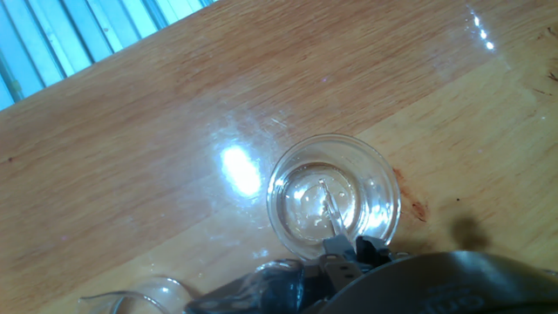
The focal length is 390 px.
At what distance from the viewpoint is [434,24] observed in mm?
357

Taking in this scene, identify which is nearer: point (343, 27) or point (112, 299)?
point (112, 299)

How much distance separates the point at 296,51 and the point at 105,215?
0.704 ft

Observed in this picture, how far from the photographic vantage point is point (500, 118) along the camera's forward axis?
0.348 meters

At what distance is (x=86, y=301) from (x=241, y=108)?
20.1 cm

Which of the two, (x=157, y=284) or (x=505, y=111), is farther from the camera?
(x=505, y=111)

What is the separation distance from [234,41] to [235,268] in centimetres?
19.5

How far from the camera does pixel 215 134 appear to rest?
13.34 inches

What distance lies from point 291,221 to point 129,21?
0.227 meters

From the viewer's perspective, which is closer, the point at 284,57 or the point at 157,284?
the point at 157,284

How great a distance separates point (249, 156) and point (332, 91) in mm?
93

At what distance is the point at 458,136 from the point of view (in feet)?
1.131

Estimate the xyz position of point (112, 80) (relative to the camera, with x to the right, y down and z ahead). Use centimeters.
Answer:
(-14.9, -6.8, 34.3)

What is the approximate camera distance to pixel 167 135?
33.8 cm

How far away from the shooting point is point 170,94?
0.342 meters

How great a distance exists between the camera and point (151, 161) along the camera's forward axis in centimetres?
33.5

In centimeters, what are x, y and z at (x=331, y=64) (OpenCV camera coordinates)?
(4.2, -8.4, 35.0)

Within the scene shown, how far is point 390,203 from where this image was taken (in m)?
0.324

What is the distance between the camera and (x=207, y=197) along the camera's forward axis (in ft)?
1.089

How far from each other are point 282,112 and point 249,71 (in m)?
0.047

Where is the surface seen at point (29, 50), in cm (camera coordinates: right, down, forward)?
(-22.4, -9.6, 34.7)
